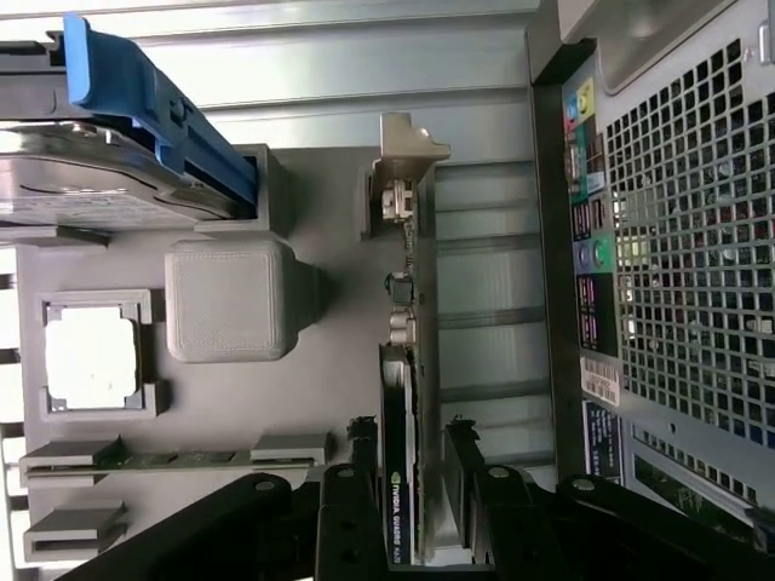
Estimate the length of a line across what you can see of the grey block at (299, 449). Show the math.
Actual size ≈ 3.9 cm
Edge pixels: (251, 449), (329, 449)
Size in pixels = 329 - 251 = 78 px
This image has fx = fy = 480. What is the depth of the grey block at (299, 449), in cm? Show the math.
Depth = focal length * actual size / size in pixels = 480 * 3.9 / 78 = 24.0 cm
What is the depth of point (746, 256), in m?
0.13
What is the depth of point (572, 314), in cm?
24.1
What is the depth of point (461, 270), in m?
0.26
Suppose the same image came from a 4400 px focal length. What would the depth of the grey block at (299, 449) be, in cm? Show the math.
Depth = focal length * actual size / size in pixels = 4400 * 3.9 / 78 = 220.0 cm
